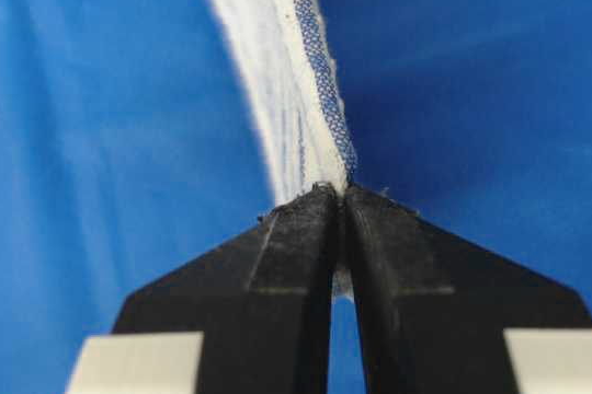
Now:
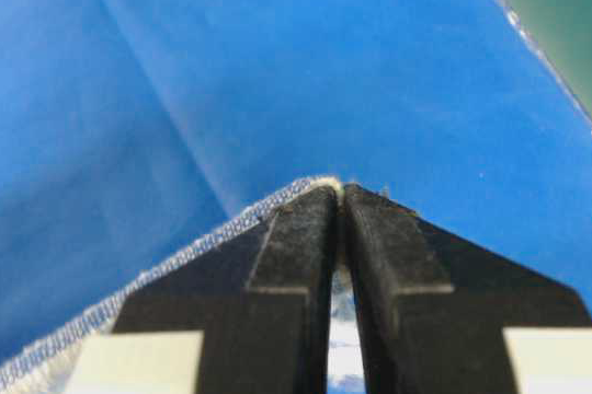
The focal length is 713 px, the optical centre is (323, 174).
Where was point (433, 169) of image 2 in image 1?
out of view
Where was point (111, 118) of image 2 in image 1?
out of view
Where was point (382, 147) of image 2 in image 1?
out of view
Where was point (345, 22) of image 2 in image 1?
out of view
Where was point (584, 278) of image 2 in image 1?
out of view
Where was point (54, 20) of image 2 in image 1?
out of view
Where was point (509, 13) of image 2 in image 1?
out of view
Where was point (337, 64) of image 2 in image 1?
out of view
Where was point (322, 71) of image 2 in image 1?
out of view
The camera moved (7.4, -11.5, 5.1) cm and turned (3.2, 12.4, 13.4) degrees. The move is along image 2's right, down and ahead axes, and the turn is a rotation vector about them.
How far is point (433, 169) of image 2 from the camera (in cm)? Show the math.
In image 1: out of view, so can't triangulate
Depth by eye ≈ 33.0 cm
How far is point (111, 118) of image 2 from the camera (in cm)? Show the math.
In image 1: out of view, so can't triangulate
Depth by eye ≈ 33.1 cm
